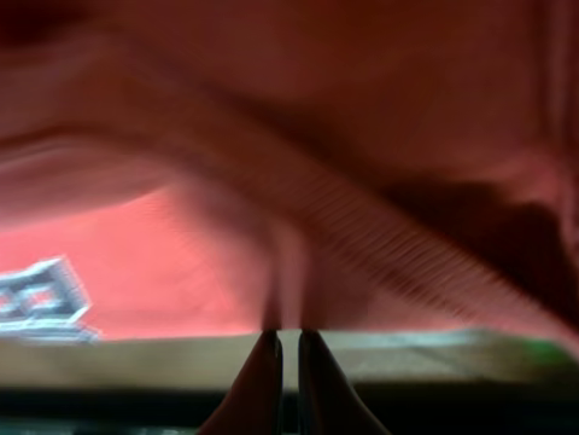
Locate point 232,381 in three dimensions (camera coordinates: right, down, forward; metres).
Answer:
(-0.028, 0.079, 0.190)

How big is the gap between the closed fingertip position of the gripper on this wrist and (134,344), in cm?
12.0

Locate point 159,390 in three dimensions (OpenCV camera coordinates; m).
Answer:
(-0.071, 0.094, 0.212)

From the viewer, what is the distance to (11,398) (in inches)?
10.27

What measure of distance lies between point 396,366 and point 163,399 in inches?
5.31

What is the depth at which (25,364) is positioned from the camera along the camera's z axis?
22.5 centimetres

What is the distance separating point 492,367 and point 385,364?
0.04 m

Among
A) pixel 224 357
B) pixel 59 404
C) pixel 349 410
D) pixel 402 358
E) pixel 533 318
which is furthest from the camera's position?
pixel 59 404

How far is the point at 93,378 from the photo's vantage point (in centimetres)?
22.0

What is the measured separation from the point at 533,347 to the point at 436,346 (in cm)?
3.2

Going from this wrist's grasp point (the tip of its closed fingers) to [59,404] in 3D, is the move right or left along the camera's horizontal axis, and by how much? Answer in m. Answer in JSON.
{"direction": "left", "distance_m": 0.148}

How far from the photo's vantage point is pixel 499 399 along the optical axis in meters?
0.16

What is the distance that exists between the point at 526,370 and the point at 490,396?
23 millimetres

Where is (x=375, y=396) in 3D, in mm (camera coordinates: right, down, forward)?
(38, 80, 175)

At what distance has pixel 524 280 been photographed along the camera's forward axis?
0.12 metres

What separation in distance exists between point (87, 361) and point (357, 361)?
145mm

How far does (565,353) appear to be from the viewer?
13.4 cm

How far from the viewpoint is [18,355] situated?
219 mm

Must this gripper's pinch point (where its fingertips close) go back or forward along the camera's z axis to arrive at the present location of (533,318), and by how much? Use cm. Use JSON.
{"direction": "forward", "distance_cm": 3.1}

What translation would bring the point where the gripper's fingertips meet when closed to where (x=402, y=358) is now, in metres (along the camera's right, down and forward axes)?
(0.045, 0.020, 0.058)

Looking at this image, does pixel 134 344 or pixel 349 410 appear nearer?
pixel 349 410

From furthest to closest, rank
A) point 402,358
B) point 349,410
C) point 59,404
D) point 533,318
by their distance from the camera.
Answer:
point 59,404 → point 402,358 → point 533,318 → point 349,410

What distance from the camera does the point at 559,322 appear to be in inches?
4.93

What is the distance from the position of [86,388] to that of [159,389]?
54 mm

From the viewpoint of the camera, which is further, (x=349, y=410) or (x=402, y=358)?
(x=402, y=358)

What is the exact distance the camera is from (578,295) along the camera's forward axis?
0.12 metres
